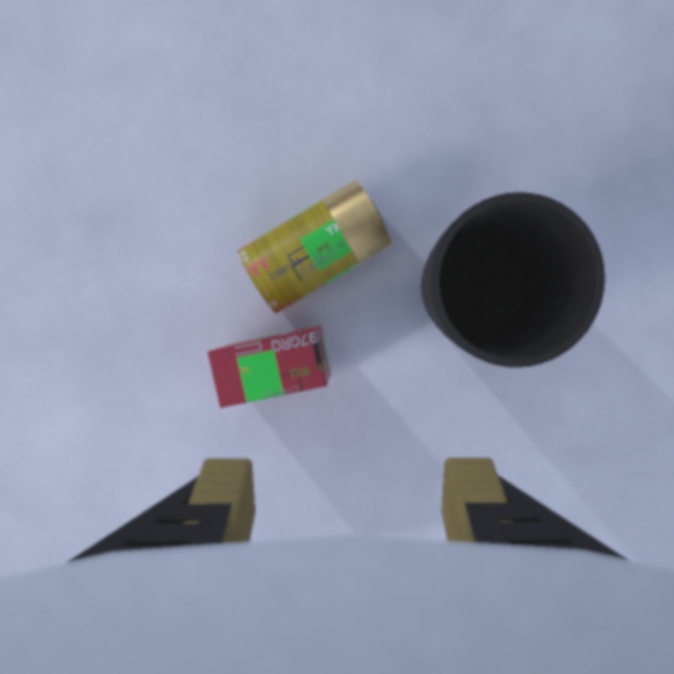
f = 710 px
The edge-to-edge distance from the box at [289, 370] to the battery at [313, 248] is 0.01 m.
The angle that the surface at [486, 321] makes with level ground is 1 degree.
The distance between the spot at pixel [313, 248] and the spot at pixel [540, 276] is 0.10 m.
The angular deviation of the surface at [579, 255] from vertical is 1 degree.
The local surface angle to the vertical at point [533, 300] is 4 degrees.
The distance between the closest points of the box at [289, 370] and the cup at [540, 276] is 0.04 m.
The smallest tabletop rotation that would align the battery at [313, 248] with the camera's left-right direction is 31 degrees.
